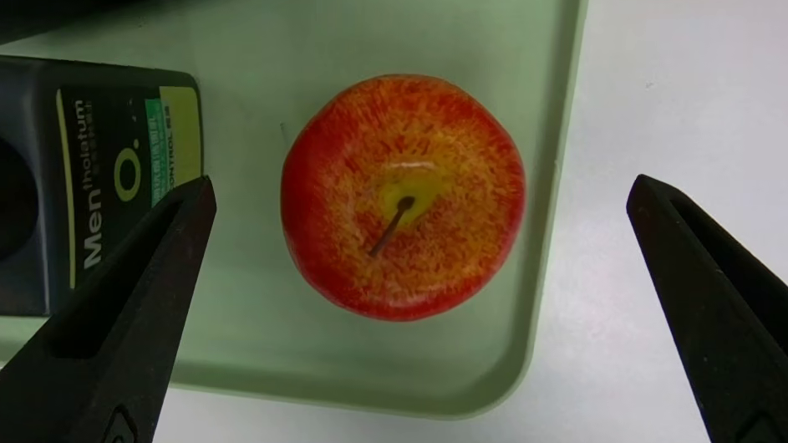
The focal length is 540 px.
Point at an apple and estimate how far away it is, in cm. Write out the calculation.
Position in the image: (404, 172)
Edges: (320, 293), (481, 105)
Size in the image = sqrt((481 - 320)**2 + (293 - 105)**2) = 248 px
Actual size ~ 7.2 cm
Distance = focal length * actual size / size in the image = 540 * 7.2 / 248 = 15.7 cm
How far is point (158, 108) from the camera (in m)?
0.179
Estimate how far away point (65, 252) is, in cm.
13.3
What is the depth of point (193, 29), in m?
0.214
